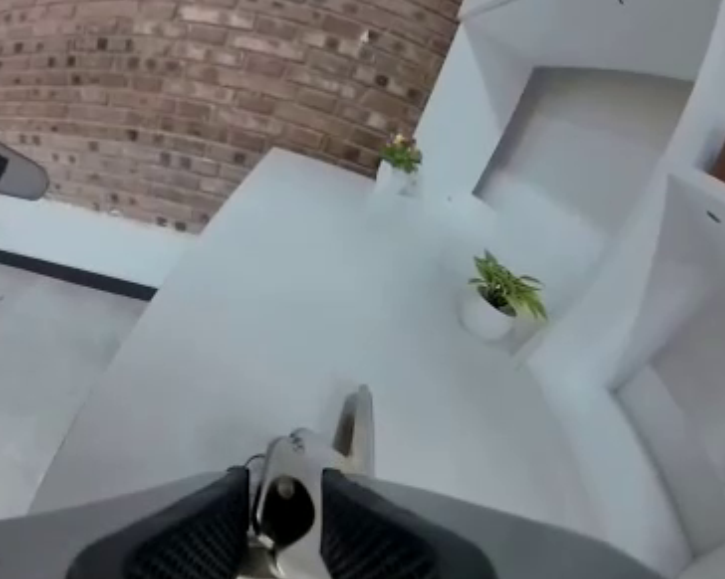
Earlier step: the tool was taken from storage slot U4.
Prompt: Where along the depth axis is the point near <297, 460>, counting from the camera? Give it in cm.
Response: The point near <297, 460> sits about 10.2 cm away.

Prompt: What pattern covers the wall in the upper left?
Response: Reddish-brown brickwork

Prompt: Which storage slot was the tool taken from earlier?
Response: The tool was taken from storage slot U4.

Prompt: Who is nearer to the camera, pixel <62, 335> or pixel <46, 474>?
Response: Pixel <46, 474>, it seems.

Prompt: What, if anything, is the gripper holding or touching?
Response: It appears to be holding a shiny metal object with a narrow, pointed end.

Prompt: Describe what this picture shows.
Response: A gripper with dark ridged fingers and a shiny metal object between them is over a white surface with two small potted plants, near a brick wall and white shelving.

